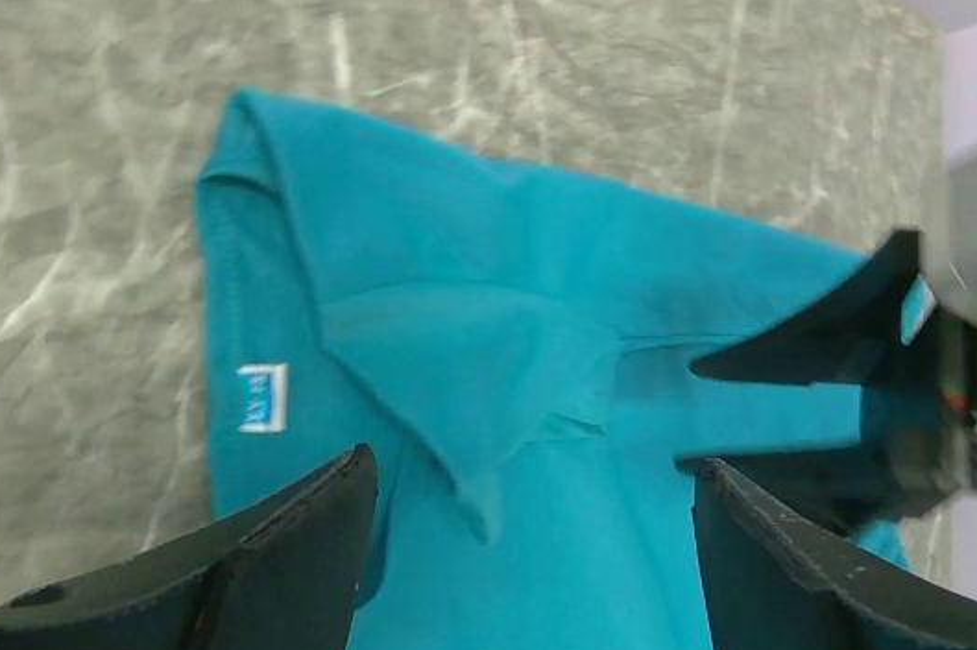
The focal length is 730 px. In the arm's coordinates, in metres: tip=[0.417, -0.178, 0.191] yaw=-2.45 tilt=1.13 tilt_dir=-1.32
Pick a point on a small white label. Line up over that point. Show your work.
Small white label: at (263, 381)
Going straight down, the gripper lands at: (250, 451)
Error right in the image ≈ 0.003 m
Error up in the image ≈ 0.027 m
Image right, in the arm's axes = (cos(yaw), sin(yaw)) = (cos(-2.45), sin(-2.45)) = (-0.770, -0.638)
Image up, in the arm's axes = (-sin(yaw), cos(yaw)) = (0.638, -0.770)
Move = error right * image right + error up * image up = 0.003 * (-0.770, -0.638) + 0.027 * (0.638, -0.770) = (0.015, -0.023) m
Goal = tip + move = (0.417, -0.178) + (0.015, -0.023) = (0.432, -0.201) m
Distance to move = sqrt(0.015^2 + (-0.023)^2) = 0.027 m
Lined up before moving (within 0.02 m)? 0.027 >= 0.02, so no
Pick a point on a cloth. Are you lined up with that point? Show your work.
Cloth: at (477, 316)
Going straight down, the gripper lands at: (250, 451)
Error right in the image ≈ 0.098 m
Error up in the image ≈ 0.063 m
Image right, in the arm's axes = (cos(yaw), sin(yaw)) = (cos(-2.45), sin(-2.45)) = (-0.770, -0.638)
Image up, in the arm's axes = (-sin(yaw), cos(yaw)) = (0.638, -0.770)
Move = error right * image right + error up * image up = 0.098 * (-0.770, -0.638) + 0.063 * (0.638, -0.770) = (-0.035, -0.111) m
Goal = tip + move = (0.417, -0.178) + (-0.035, -0.111) = (0.382, -0.289) m
Distance to move = sqrt((-0.035)^2 + (-0.111)^2) = 0.116 m
Lined up (within 0.02 m)? 0.116 >= 0.02, so no
